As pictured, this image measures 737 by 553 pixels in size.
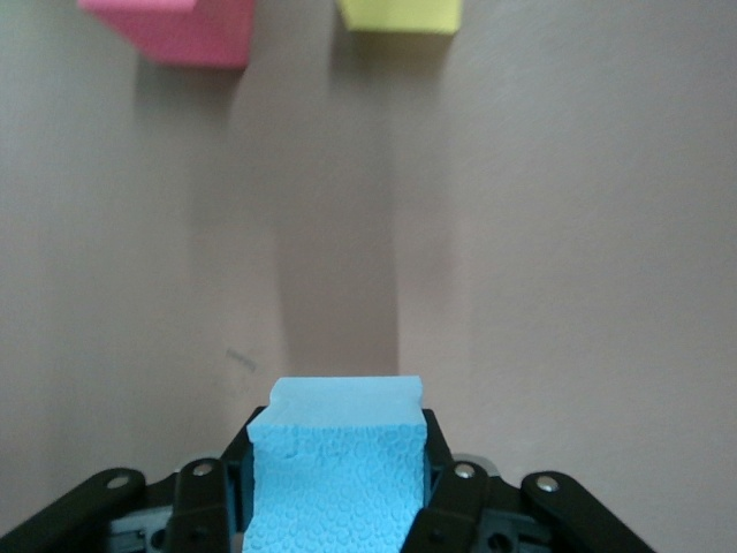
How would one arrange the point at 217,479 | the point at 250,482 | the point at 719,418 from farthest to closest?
the point at 719,418, the point at 250,482, the point at 217,479

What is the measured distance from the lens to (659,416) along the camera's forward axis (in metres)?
0.231

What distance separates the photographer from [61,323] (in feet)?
0.905

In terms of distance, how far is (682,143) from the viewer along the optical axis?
22.7 cm

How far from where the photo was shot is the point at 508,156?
0.780 ft

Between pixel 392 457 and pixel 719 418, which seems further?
pixel 719 418

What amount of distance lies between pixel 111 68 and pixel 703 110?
332mm

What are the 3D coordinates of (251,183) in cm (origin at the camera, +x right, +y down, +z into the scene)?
(-7.0, -5.6, 25.7)

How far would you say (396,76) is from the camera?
245mm

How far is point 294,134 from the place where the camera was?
253 mm

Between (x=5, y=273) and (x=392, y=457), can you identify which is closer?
(x=392, y=457)

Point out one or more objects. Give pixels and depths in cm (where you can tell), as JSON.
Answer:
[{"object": "yellow block", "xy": [401, 14]}, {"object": "blue block", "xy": [334, 467], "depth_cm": 13.0}, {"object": "red block", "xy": [173, 30], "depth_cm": 21.7}]

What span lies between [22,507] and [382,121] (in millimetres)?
328

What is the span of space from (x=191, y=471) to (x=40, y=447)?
0.786 ft

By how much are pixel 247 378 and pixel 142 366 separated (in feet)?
0.220

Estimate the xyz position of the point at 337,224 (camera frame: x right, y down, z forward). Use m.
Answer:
(-0.019, -0.032, 0.251)

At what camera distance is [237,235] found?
0.259 meters

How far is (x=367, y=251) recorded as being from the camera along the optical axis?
24.9cm
